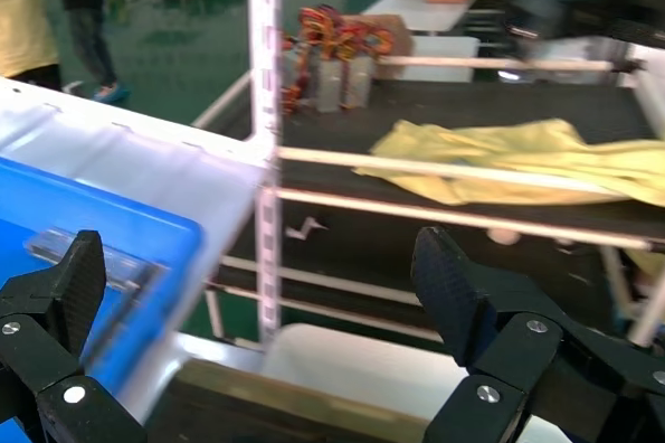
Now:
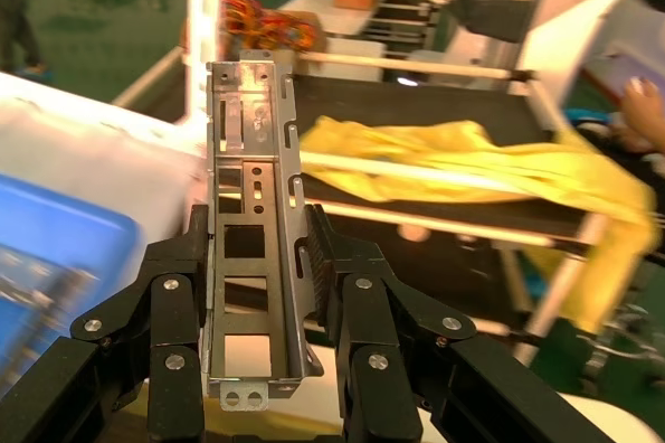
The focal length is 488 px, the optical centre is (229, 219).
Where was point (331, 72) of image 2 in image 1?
[414, 74]
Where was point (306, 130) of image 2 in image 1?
[383, 135]
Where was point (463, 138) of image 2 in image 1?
[548, 137]
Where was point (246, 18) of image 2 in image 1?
[324, 28]
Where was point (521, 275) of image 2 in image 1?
[624, 281]
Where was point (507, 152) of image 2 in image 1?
[595, 151]
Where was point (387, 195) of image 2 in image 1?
[463, 197]
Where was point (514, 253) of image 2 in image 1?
[617, 257]
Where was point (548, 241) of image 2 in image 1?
[647, 244]
